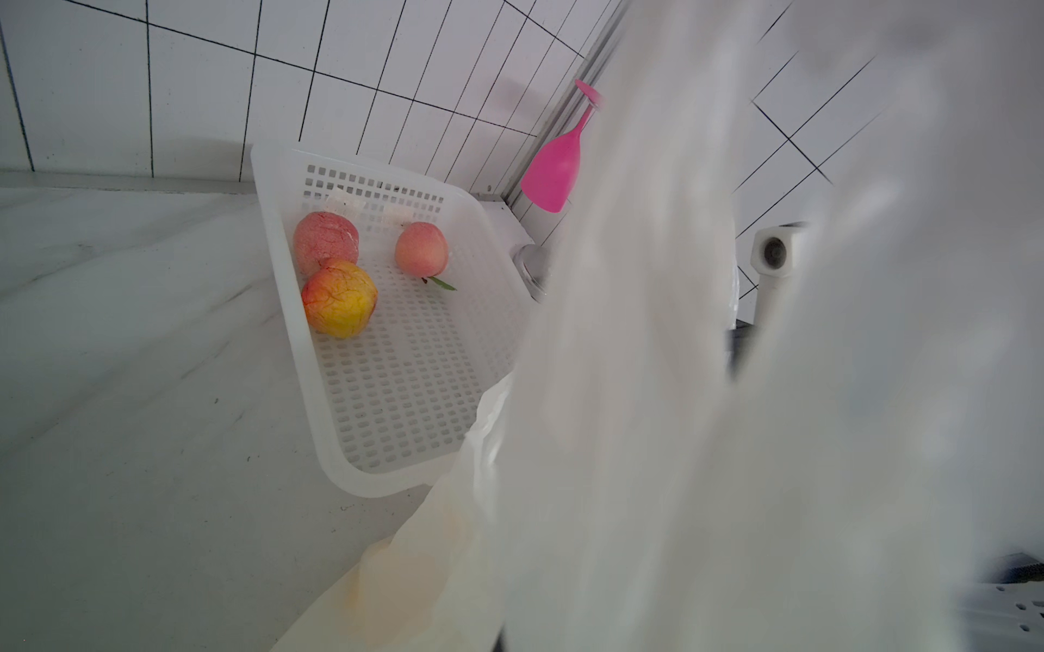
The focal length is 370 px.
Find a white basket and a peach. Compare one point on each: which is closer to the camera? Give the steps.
White basket: at (393, 386), depth ≈ 39.8 cm
Peach: at (422, 250), depth ≈ 46.9 cm
Depths: 39.8 < 46.9
Closer: white basket
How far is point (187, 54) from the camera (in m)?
0.336
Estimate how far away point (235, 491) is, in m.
0.273
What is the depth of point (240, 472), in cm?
28.0
